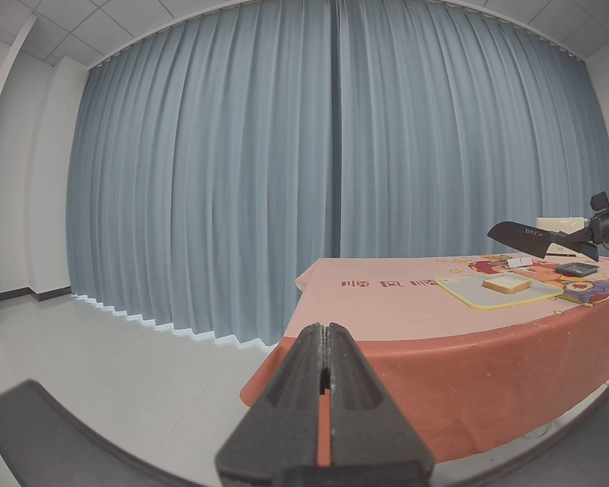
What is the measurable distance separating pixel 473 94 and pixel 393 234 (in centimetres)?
120.5

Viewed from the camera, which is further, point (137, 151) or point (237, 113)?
point (137, 151)

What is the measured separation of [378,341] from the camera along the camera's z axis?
0.25 meters

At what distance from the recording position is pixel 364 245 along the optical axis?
126.6 cm

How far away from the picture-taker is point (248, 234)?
1.40m

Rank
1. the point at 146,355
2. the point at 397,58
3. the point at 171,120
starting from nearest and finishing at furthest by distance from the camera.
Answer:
the point at 397,58 → the point at 146,355 → the point at 171,120

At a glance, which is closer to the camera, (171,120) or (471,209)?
(471,209)

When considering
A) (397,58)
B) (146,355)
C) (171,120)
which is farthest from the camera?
(171,120)

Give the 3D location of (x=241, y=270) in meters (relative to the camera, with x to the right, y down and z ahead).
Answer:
(-0.418, 0.188, 1.412)

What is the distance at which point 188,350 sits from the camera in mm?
1359

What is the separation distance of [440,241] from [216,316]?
5.321 ft

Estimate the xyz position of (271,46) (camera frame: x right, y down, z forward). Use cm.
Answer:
(-27.5, -144.2, 117.5)

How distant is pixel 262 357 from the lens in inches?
52.96

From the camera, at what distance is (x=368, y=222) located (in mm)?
1244

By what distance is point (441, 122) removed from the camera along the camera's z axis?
1.10 metres

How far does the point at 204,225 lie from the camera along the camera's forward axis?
1.42 metres

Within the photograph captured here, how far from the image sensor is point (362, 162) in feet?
3.99

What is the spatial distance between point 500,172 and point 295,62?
165.7cm

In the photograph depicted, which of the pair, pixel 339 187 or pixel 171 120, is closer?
pixel 339 187

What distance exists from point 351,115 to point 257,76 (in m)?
0.76

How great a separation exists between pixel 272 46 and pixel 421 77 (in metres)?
1.11

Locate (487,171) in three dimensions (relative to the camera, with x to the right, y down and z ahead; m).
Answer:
(1.213, -0.450, 1.065)

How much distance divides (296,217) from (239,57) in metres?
1.34
